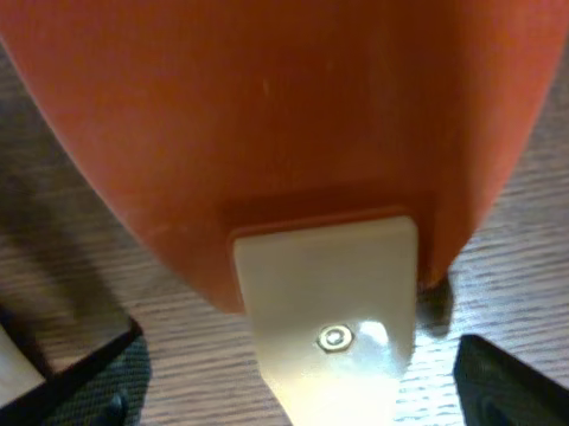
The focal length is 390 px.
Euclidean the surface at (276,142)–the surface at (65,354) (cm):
8
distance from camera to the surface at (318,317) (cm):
8
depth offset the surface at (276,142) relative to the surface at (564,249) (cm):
-2
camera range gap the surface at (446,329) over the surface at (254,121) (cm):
3
